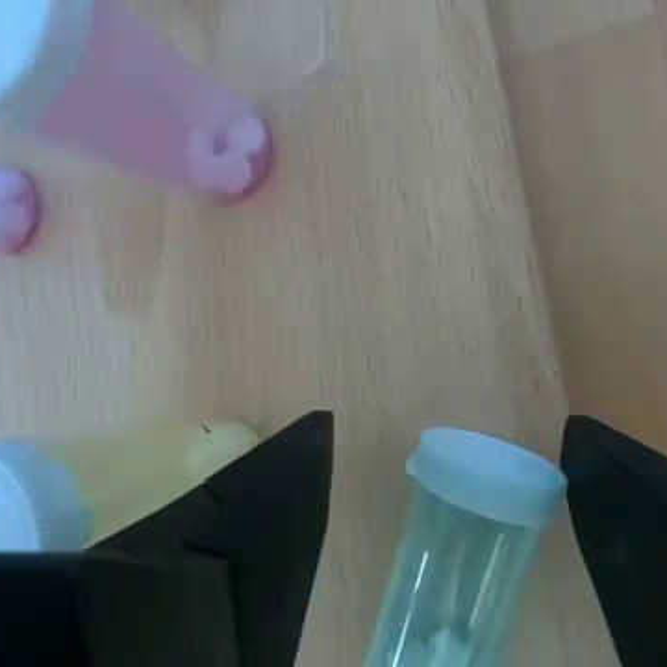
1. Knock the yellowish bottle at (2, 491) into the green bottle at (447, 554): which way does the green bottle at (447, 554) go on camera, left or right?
Right.
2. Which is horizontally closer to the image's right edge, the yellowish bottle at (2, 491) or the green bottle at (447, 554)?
The green bottle.
